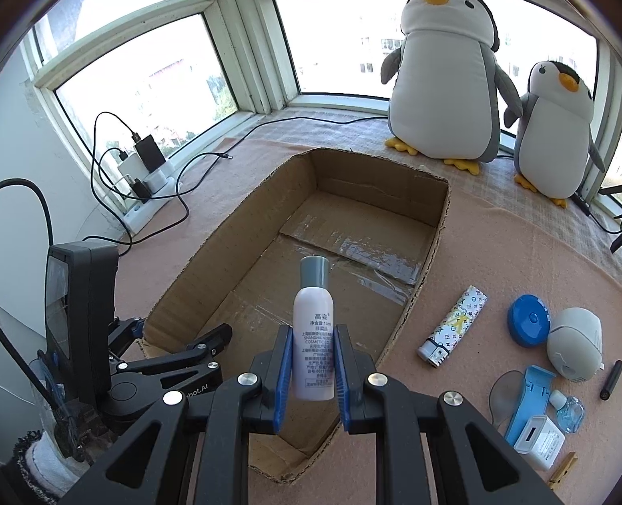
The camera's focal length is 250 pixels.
Q1. Estimate how far from the lens point (488, 110) is. [millimeters] Leave out the unit.
A1. 223

Q2. How far is point (416, 89) from me, looking through this camera in millimeters? Leave out the unit.
A2. 259

Q3. Which is nearer to us in this shot, the patterned lighter at pixel (455, 327) or the bottle at pixel (313, 331)?
A3. bottle

Q4. Give me the range from the camera to point (138, 253). [millimeters] Leave out the unit.
A4. 325

